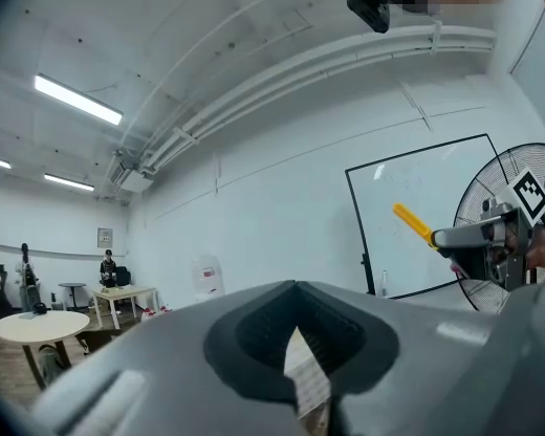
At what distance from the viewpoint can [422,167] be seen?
2.270 ft

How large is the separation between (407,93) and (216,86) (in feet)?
7.377

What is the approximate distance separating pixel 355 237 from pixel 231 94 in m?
1.720

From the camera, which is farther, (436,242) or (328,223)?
(328,223)

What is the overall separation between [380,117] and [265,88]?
1.138 m

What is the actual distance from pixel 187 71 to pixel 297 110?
1647mm

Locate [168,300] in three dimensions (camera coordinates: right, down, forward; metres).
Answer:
(-1.888, 1.490, 2.502)

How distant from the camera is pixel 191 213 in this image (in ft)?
7.403

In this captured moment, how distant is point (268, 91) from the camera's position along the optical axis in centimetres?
123.7

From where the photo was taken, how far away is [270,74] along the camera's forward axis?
41.92 inches

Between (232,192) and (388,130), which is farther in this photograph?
(232,192)

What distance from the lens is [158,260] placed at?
2.731 metres

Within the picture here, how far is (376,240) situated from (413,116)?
1.243 meters

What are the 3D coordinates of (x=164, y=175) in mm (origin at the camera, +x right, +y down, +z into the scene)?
(-2276, -827, 2947)

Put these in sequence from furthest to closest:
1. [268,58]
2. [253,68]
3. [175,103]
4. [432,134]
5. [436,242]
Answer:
[175,103]
[253,68]
[268,58]
[432,134]
[436,242]

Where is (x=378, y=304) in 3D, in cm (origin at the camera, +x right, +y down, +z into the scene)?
(5.4, 4.8, 6.8)

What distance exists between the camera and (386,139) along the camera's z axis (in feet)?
3.473

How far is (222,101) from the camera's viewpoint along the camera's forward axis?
130.3 cm

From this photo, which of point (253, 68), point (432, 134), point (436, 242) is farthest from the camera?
point (253, 68)

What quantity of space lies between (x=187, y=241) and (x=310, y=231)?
1.849 meters

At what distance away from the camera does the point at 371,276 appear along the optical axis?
32.69 inches

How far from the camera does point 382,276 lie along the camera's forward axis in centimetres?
78.8

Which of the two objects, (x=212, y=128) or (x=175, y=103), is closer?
(x=212, y=128)
